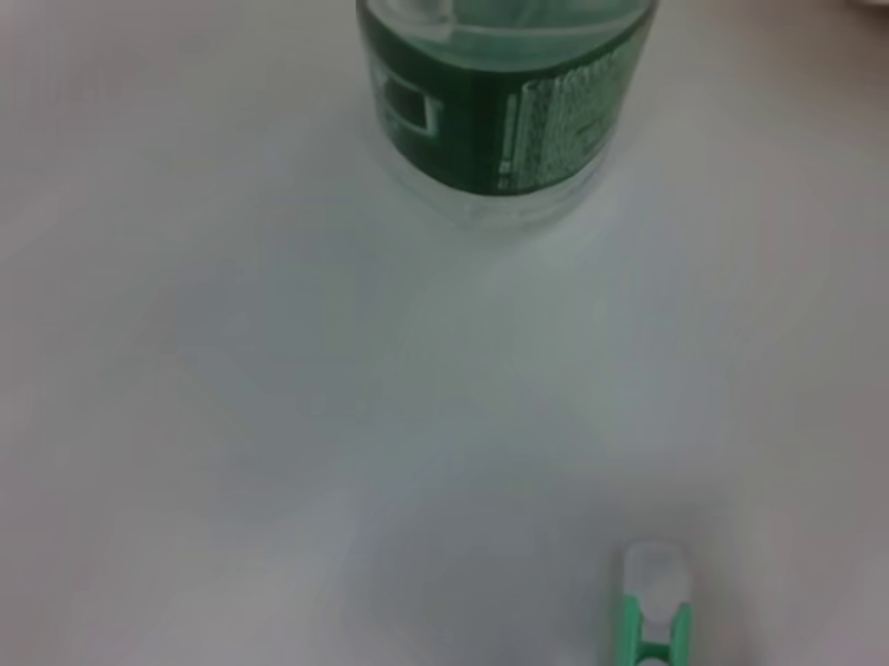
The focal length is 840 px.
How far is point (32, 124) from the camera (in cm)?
23.6
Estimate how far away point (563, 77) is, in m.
0.15
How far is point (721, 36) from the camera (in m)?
0.24
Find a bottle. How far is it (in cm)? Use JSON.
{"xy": [503, 97], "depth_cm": 15.3}
